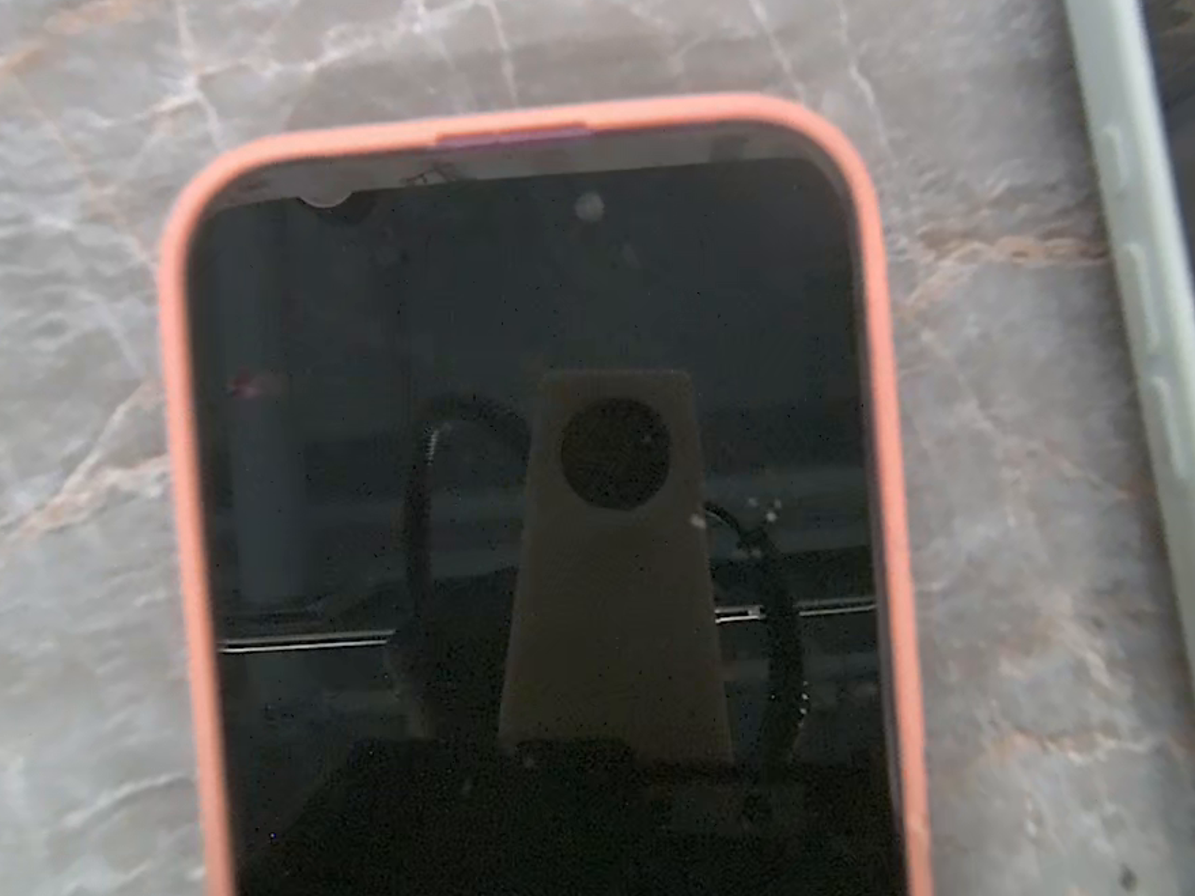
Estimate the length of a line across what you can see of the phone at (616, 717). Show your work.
Physical size ≈ 7.5 cm
Opposite edges: (198, 750), (918, 695)
Size in the image = √((918 - 198)² + (750 - 695)²) = 722 px
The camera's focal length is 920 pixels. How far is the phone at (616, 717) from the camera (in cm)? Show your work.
Distance from the camera = focal length × physical size / size in the image = 920 × 7.5 / 722 = 9.6 cm
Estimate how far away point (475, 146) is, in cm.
9.4
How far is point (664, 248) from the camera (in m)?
0.10
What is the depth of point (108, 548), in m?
0.10
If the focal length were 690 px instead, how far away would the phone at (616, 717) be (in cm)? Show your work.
Distance from the camera = focal length × physical size / size in the image = 690 × 7.5 / 722 = 7.2 cm
